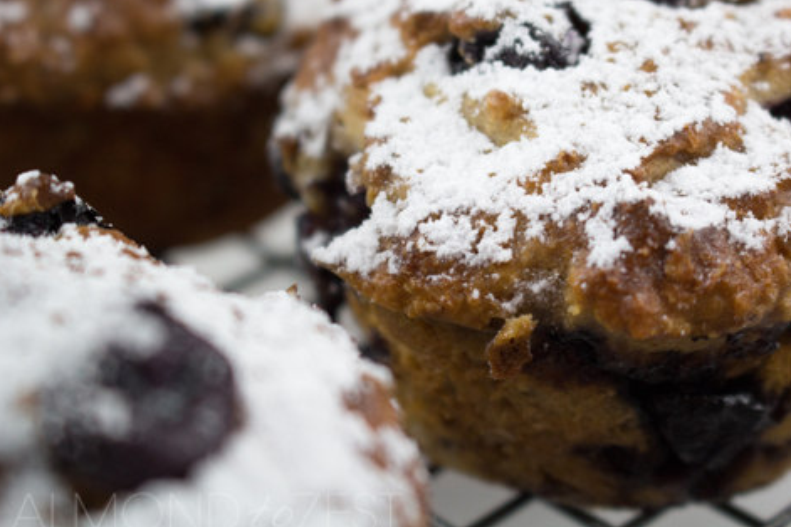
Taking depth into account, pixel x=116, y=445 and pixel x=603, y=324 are five centimetres apart.
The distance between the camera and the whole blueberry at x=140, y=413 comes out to thirteen centimetres.
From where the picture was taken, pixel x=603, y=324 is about sixteen centimetres away.
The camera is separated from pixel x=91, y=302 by fourteen centimetres.
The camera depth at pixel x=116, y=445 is thirteen centimetres.
